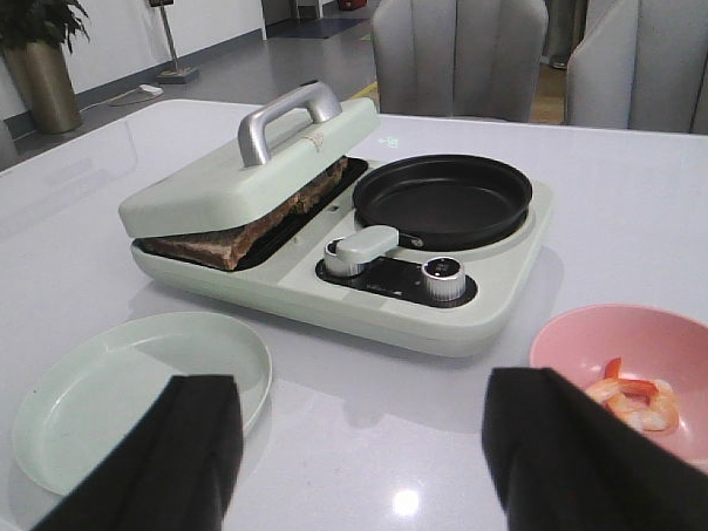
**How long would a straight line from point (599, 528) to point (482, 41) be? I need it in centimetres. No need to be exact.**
176 cm.

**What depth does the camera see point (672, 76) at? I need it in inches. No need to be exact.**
45 in.

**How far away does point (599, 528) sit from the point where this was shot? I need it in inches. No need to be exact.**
3 in.

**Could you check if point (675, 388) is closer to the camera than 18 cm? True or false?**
False.

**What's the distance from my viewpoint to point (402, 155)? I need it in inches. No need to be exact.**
32 in.

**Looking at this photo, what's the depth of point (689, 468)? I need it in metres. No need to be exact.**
0.08 m.

